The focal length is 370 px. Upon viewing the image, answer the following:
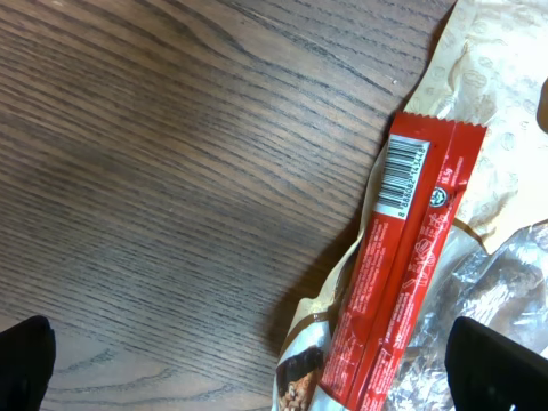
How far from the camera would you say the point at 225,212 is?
164mm

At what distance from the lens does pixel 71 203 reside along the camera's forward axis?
0.503 feet

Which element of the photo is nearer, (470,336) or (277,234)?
(470,336)

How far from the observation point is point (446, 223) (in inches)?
5.82

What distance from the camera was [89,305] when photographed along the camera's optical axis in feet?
0.545

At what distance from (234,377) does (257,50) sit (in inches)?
6.07

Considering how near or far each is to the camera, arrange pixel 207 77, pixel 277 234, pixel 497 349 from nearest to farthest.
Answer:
pixel 497 349 → pixel 207 77 → pixel 277 234

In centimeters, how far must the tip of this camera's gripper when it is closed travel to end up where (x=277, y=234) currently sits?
7.8

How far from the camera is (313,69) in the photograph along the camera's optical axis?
153 mm

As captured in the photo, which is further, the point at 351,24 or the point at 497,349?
the point at 351,24

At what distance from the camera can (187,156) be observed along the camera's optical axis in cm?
15.5

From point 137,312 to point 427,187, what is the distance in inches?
5.44

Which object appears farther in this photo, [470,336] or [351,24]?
[351,24]

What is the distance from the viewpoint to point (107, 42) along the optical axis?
0.140m

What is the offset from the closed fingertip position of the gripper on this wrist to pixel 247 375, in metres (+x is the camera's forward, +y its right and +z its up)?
(0.091, -0.005, -0.052)

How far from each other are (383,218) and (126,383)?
146mm

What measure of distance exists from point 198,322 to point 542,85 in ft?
0.572

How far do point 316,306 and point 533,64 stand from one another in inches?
5.12

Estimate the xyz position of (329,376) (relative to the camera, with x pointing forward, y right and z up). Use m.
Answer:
(0.165, 0.024, -0.075)

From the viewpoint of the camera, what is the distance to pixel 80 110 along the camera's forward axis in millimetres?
145

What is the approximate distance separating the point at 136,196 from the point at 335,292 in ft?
0.322

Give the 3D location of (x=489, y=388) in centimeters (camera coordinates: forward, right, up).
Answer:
(7.3, 4.0, -3.5)

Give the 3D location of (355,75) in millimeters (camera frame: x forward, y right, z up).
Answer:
(156, 33, 54)

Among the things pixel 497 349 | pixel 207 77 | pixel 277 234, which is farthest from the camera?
pixel 277 234

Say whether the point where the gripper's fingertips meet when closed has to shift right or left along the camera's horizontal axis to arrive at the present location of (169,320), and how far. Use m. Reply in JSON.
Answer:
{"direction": "left", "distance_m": 0.042}

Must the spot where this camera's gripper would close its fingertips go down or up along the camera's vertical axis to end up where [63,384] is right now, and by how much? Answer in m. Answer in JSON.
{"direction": "down", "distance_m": 0.055}

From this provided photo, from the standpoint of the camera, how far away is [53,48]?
0.138 metres
